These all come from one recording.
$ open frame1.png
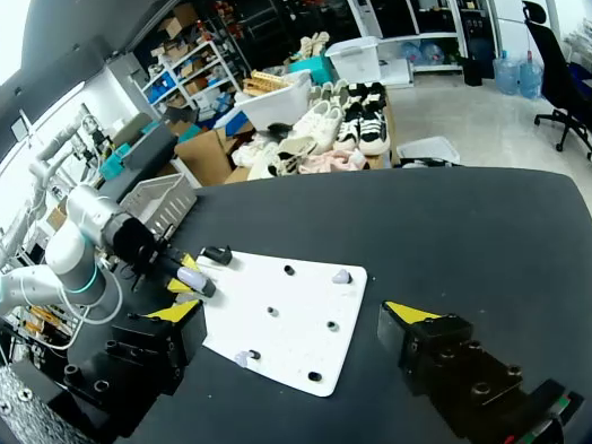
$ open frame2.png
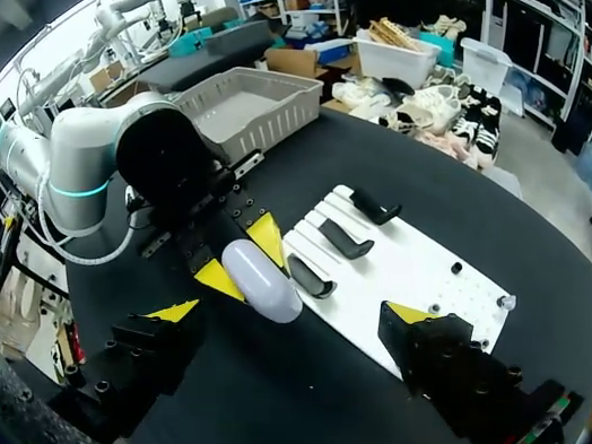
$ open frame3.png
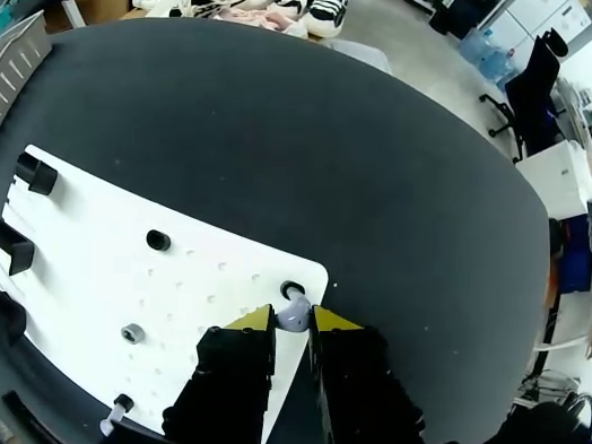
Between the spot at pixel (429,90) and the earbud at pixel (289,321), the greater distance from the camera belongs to the spot at pixel (429,90).
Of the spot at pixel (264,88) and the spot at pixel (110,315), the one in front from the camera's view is the spot at pixel (110,315).
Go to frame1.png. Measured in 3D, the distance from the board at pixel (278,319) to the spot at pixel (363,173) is 27.6 centimeters.
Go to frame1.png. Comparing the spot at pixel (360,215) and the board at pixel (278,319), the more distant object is the spot at pixel (360,215).
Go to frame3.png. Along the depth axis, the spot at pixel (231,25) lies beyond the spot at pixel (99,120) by 3.8 centimeters.
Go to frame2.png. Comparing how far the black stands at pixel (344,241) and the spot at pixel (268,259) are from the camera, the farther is the black stands at pixel (344,241).
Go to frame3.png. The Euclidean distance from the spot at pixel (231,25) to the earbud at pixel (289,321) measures 25.6 centimeters.
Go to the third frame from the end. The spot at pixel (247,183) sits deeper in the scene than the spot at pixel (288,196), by 9.5 centimeters.
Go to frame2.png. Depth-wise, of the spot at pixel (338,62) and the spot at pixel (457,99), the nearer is the spot at pixel (457,99).
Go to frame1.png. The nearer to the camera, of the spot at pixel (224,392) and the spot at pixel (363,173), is the spot at pixel (224,392).
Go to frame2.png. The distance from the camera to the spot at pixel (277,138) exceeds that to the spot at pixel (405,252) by 16.2 centimeters.
